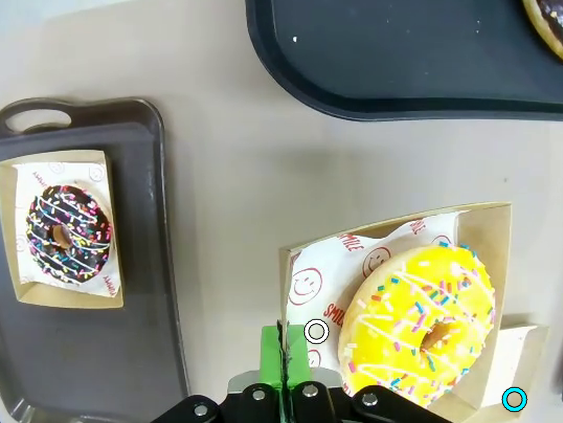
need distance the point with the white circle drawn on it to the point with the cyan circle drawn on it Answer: 15.8 inches
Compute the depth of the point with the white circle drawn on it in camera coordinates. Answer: 6.7 inches
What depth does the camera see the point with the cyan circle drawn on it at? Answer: 15.1 inches
